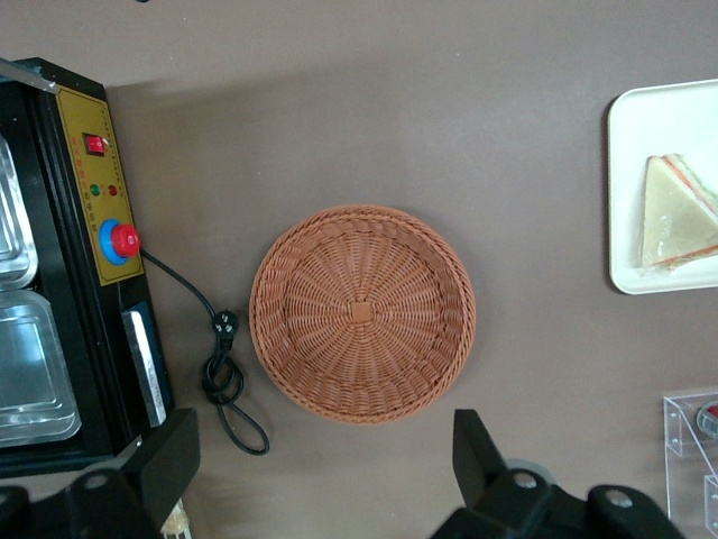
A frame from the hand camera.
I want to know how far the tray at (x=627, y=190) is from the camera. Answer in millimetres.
570 millimetres
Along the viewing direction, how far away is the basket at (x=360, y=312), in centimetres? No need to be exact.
60 centimetres
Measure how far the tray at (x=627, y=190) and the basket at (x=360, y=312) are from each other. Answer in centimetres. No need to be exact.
39 centimetres
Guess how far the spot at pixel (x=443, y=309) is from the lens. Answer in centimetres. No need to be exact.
59 centimetres
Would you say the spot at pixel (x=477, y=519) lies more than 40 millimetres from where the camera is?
yes
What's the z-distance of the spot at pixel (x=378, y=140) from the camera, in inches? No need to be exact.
23 inches
